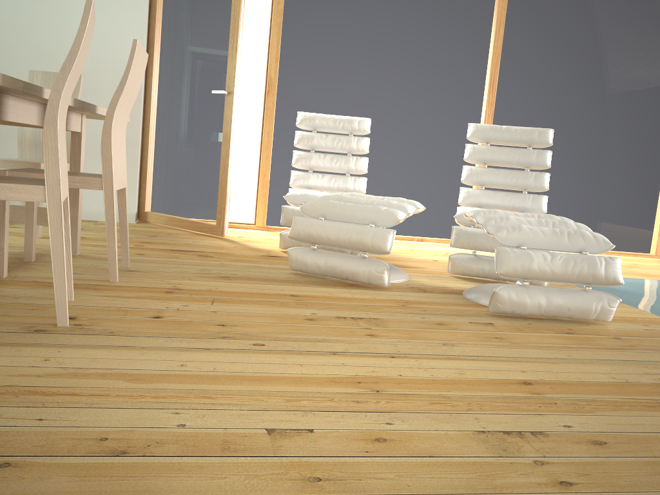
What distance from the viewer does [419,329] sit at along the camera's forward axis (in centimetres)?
215

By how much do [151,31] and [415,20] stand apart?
2114 millimetres

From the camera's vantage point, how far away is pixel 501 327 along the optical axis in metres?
2.30

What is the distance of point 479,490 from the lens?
1.07 meters

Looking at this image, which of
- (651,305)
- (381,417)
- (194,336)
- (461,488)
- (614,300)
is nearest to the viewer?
(461,488)

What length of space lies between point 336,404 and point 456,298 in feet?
4.92

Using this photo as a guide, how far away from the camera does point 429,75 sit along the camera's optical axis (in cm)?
482

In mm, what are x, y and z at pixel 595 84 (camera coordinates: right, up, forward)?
(2368, 1300, 5102)

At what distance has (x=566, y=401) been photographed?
1559 millimetres

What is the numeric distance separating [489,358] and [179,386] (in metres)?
1.01

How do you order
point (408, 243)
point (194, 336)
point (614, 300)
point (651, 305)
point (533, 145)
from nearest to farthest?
point (194, 336) < point (614, 300) < point (651, 305) < point (533, 145) < point (408, 243)

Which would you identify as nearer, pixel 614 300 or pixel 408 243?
pixel 614 300

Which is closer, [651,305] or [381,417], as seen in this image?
[381,417]

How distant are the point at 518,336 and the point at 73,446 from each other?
162 cm

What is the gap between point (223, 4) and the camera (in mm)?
3924

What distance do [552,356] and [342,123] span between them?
2.74 meters

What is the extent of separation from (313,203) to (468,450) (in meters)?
1.94

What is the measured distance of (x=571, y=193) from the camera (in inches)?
204

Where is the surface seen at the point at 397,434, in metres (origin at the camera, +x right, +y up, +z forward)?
(0.15, -0.45, 1.27)

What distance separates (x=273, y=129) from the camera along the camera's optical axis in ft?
15.3

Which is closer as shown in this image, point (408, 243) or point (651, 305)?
point (651, 305)

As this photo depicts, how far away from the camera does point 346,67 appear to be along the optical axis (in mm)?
4690

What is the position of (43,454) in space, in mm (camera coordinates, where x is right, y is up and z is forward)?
(-530, -414, 1056)
